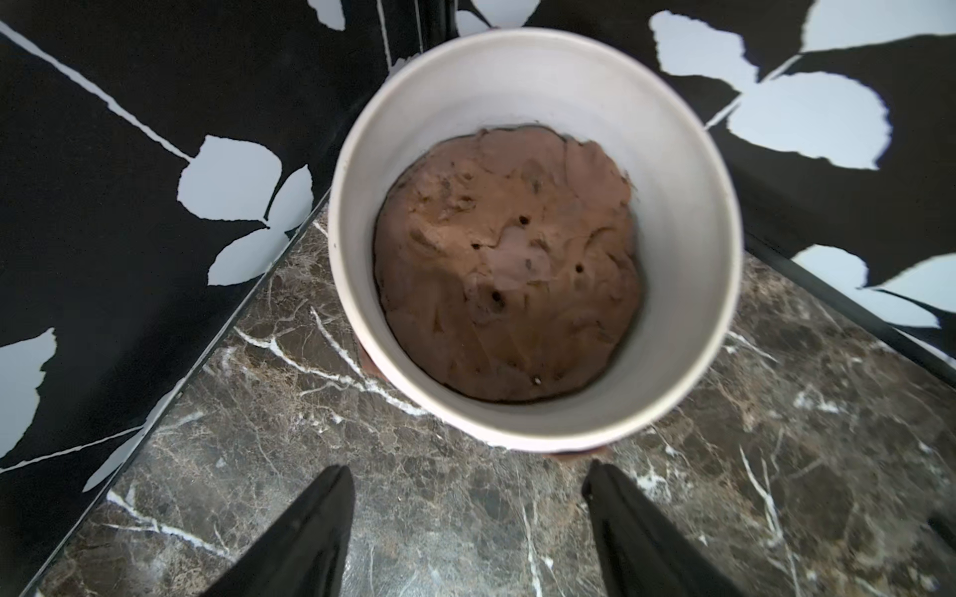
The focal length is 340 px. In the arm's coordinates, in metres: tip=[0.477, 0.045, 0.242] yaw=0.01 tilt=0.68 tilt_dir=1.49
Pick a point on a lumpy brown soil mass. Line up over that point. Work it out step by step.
Lumpy brown soil mass: pixel (506, 272)
Spot straight below the gripper: (462, 439)
Gap right in the image ≈ 0.032 m
Gap up in the image ≈ 0.085 m
Image right, in the arm's axes = (cos(yaw), sin(yaw)) = (cos(0.01), sin(0.01)) = (1.000, 0.010)
Image up, in the arm's axes = (-sin(yaw), cos(yaw)) = (-0.010, 1.000)
Move = gap right · image right + gap up · image up = 0.032 · (1.000, 0.010) + 0.085 · (-0.010, 1.000) = (0.031, 0.085) m
New position = tip + move = (0.477, 0.045) + (0.031, 0.085) = (0.508, 0.130) m
Distance to move = √(0.031² + 0.085²) = 0.090 m
Lined up before the move (within 0.02 m)? 0.090 ≥ 0.02, so no
